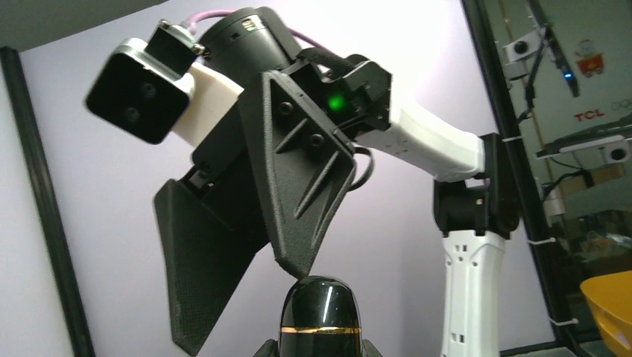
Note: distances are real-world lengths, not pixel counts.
how far away is point x=568, y=141 from point x=269, y=103 -> 613 mm
I need to know which of point x=269, y=103 and point x=568, y=141 is farther from the camera. -> point x=568, y=141
Point x=33, y=193 is how far from the camera? -> 740 mm
Looking at this photo, what's the depth of point x=270, y=104? -> 149 mm
